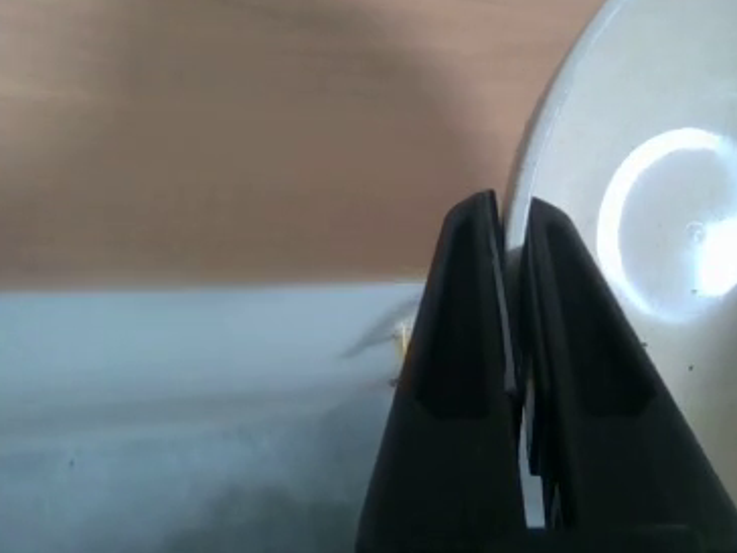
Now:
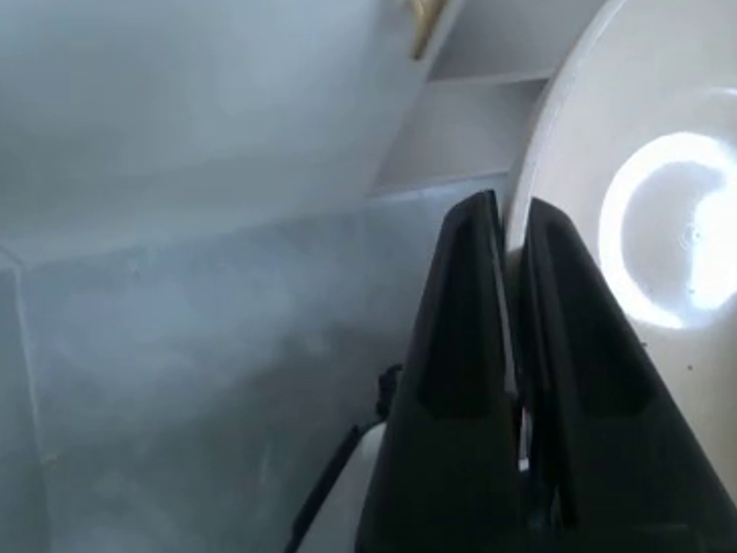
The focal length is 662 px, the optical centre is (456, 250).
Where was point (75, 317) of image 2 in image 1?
out of view
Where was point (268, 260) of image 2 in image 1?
[208, 455]
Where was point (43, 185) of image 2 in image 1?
out of view
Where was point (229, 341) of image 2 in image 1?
[152, 543]
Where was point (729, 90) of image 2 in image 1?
moved
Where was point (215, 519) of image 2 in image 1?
out of view
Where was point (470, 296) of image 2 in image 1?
on the gripper
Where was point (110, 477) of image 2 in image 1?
out of view
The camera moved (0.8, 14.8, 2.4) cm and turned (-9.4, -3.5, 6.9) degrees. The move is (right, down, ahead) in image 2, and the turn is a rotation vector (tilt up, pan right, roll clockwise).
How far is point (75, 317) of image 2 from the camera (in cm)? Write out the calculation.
In image 1: out of view, so can't triangulate
Estimated depth ≈ 81.9 cm
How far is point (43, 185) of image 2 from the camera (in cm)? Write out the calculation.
In image 1: out of view, so can't triangulate
Estimated depth ≈ 54.1 cm
